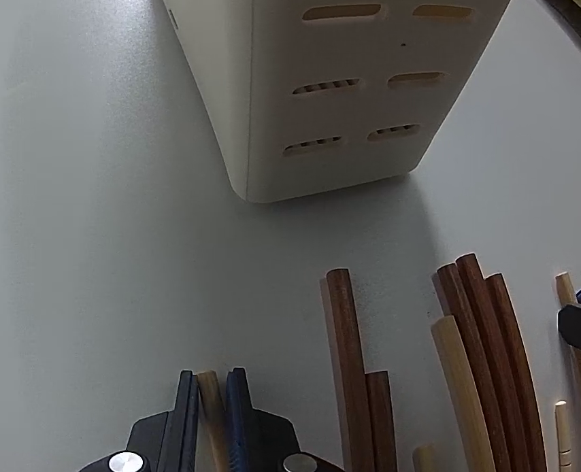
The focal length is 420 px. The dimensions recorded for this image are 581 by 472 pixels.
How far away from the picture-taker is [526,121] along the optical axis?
7.49 inches

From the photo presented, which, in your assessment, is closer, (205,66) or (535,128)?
(205,66)

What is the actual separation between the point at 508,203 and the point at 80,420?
0.594 feet

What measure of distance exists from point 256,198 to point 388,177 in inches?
2.15

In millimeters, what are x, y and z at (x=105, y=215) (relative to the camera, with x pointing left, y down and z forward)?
(63, -8, 135)

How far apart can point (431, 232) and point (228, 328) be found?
0.082 m

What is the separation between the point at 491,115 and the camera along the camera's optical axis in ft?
0.608

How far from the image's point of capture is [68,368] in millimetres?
111

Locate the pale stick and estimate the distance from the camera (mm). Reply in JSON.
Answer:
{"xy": [209, 388], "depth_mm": 115}

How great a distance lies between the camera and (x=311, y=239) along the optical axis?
0.464 feet

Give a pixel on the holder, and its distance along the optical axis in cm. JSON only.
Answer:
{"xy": [313, 6], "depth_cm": 7.2}

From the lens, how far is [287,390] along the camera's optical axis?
119 millimetres

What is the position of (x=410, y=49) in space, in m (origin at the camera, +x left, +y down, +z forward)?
(-0.030, -0.045, 0.092)

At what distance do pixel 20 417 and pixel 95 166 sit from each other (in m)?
0.094

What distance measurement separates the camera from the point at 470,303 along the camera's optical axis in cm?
13.9

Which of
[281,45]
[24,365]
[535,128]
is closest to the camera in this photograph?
[281,45]

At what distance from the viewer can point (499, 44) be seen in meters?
0.219

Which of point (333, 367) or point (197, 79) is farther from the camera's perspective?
point (197, 79)

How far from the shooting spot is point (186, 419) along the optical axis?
0.092m
